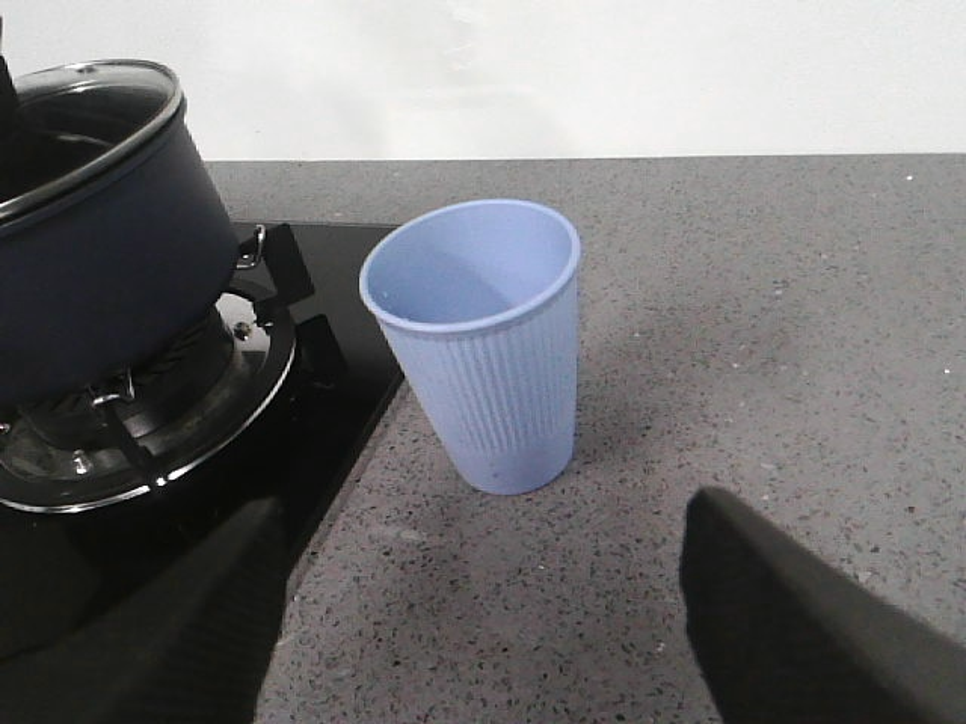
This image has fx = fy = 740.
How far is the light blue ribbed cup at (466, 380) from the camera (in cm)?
31.3
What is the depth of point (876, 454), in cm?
30.3
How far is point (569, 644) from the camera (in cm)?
26.7
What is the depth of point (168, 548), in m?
0.327
